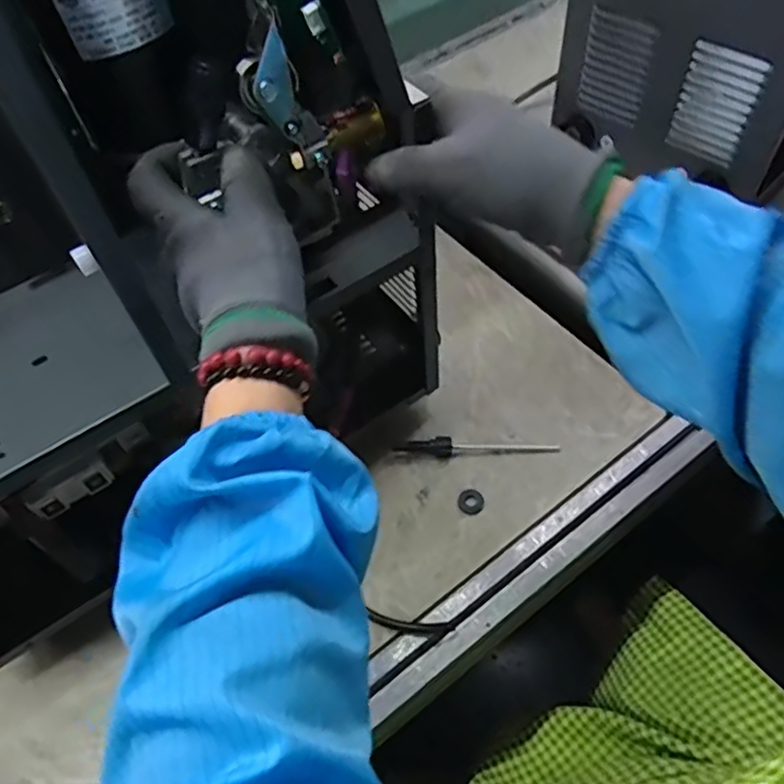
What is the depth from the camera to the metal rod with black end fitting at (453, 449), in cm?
58.2
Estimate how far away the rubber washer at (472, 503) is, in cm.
55.8
